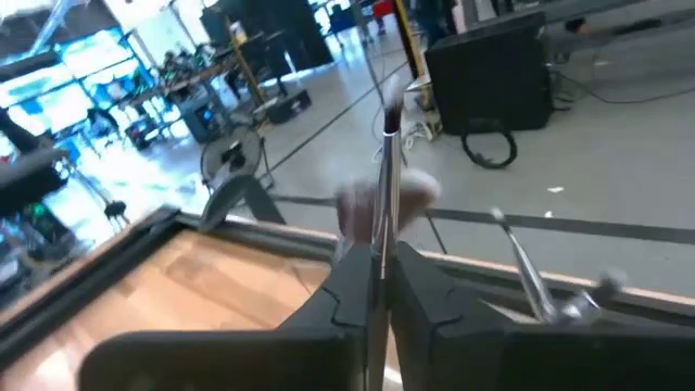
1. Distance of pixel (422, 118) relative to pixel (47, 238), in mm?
3530 millimeters
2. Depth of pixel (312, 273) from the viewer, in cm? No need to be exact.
30 centimeters
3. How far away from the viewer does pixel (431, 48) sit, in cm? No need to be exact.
197 centimeters
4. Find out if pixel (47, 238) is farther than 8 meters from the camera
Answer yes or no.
no
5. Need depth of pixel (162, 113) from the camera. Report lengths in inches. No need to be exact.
186 inches
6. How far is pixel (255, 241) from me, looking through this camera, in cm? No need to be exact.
37 centimeters
